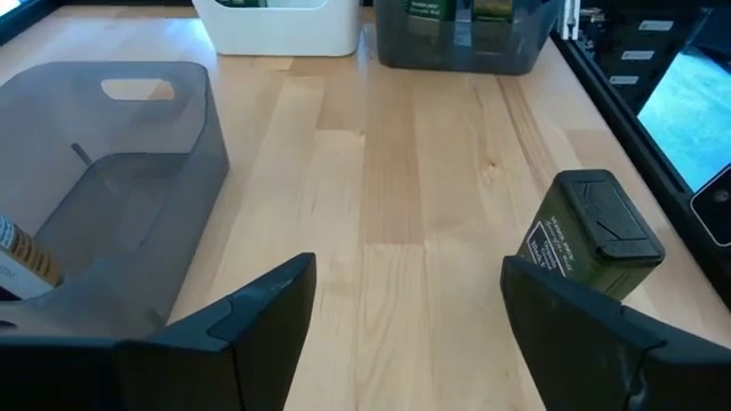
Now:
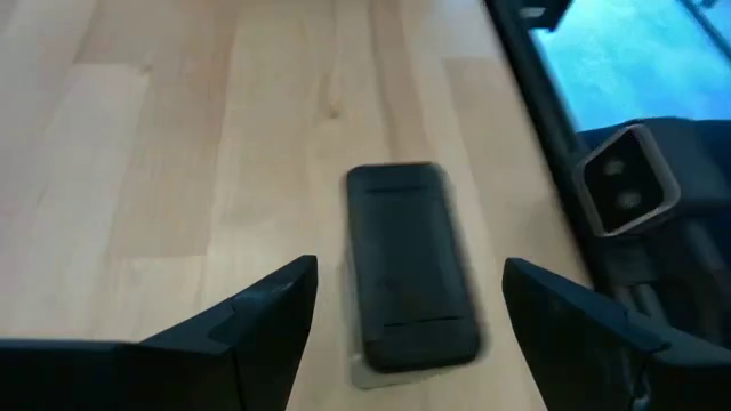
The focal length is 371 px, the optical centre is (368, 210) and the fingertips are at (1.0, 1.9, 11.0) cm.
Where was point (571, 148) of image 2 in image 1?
[679, 190]
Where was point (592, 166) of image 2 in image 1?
[700, 198]
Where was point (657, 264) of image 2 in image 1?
out of view
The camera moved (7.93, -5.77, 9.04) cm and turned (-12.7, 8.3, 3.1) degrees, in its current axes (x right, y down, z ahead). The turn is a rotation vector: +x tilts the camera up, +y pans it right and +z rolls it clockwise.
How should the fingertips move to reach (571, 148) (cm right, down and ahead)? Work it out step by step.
In image 1: (679, 190)
Lens distortion: small
Corrected for the turn = (679, 190) rotated by (12.7, -8.3, -3.1) degrees = (603, 97)
Disparity in y = 97 − 148 = -51 px
Pixels from centre = 97 − 210 = -113 px
Depth = (focal length × move down − pixels from centre × move ahead) / disparity = (371 × (-5.77) − (-113) × 9.04) / (-51) = (-2140.67 − (-1021.52)) / (-51) = -1119.15 / (-51) = 21.9 cm
Right of the camera = (x − centre x) × depth / focal length = (571 − 368) × 21.9 / 371 = 12.0 cm
Down from the camera = (y − centre y) × depth / focal length = (148 − 210) × 21.9 / 371 = -3.7 cm
Offset = (right, down, depth) − fingertips = (12.0, -3.7, 21.9) − (1.0, 1.9, 11.0) = (11.0, -5.6, 10.9) cm
Between the fingers? no
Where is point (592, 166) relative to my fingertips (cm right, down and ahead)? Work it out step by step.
In image 1: (700, 198)
Lens distortion: small
Corrected for the turn = (700, 198) rotated by (12.7, -8.3, -3.1) degrees = (620, 104)
Disparity in y = 104 − 166 = -62 px
Pixels from centre = 104 − 210 = -106 px
Depth = (focal length × move down − pixels from centre × move ahead) / disparity = (371 × (-5.77) − (-106) × 9.04) / (-62) = (-2140.67 − (-958.24)) / (-62) = -1182.43 / (-62) = 19.1 cm
Right of the camera = (x − centre x) × depth / focal length = (592 − 368) × 19.1 / 371 = 11.5 cm
Down from the camera = (y − centre y) × depth / focal length = (166 − 210) × 19.1 / 371 = -2.3 cm
Offset = (right, down, depth) − fingertips = (11.5, -2.3, 19.1) − (1.0, 1.9, 11.0) = (10.5, -4.2, 8.1) cm
Between the fingers? no
